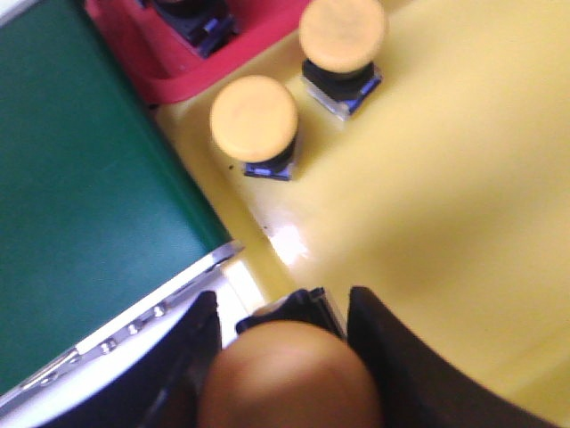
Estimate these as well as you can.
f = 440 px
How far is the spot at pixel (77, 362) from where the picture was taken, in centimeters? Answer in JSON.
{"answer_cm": 20.2}

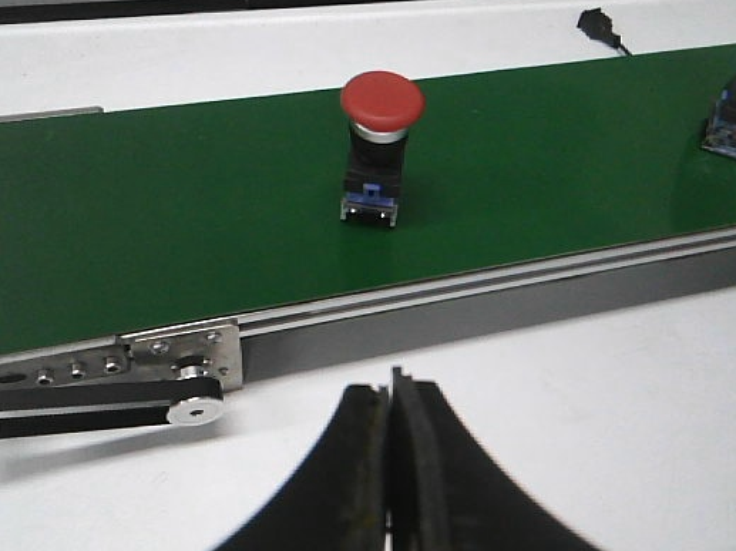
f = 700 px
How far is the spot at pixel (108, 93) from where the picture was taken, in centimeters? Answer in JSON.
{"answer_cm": 51.3}

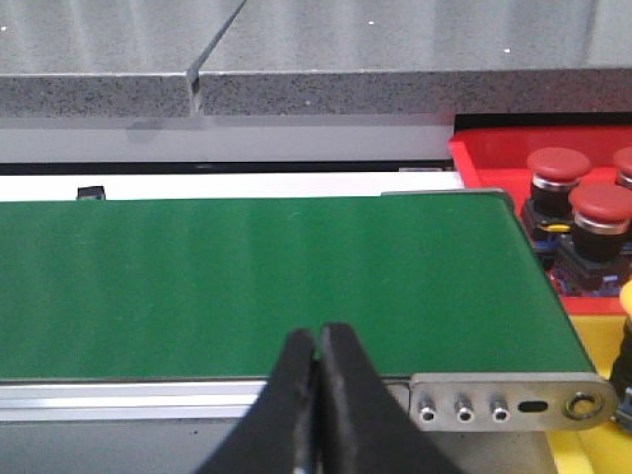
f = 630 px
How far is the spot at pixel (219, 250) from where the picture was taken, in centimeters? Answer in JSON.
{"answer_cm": 33.4}

